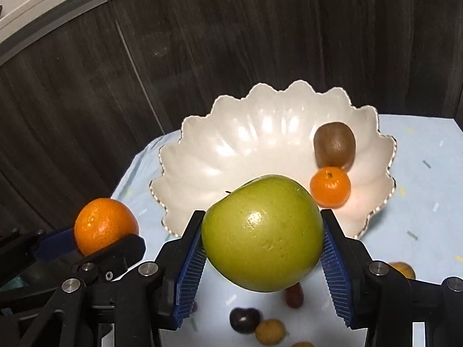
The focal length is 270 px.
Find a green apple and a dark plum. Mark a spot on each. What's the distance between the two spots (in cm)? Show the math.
Green apple: at (263, 233), depth ~ 8.5 cm
Dark plum: at (244, 320), depth ~ 21.2 cm
Difference in the image plane ~ 13.4 cm
Depth difference = 21.2 - 8.5 = 12.7 cm
Straight-line distance = sqrt(difference in the image plane**2 + depth difference**2) = sqrt(13.4**2 + 12.7**2) = 18.5 cm
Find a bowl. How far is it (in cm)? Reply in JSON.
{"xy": [241, 150], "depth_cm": 40.3}
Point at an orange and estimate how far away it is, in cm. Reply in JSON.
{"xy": [106, 226], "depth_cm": 13.8}
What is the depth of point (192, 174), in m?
0.358
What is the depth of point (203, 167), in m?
0.373
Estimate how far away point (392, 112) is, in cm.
55.2
